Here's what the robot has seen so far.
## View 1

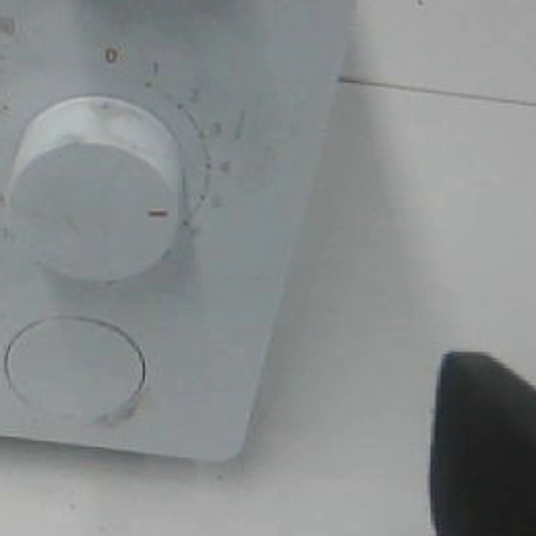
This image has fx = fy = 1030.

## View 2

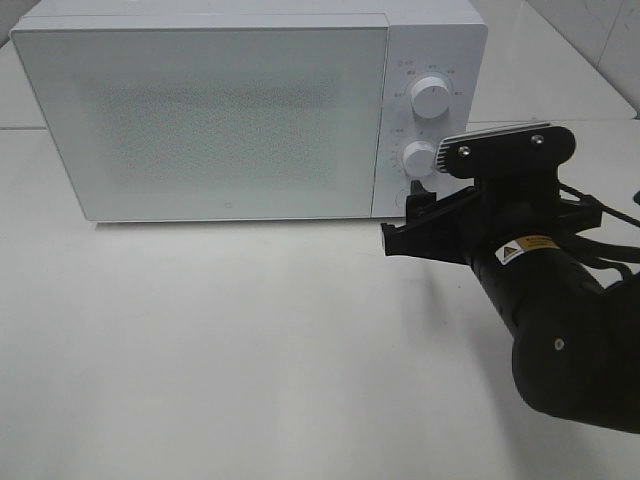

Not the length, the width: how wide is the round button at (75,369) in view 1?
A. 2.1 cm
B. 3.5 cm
B
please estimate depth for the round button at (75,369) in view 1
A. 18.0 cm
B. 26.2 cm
B
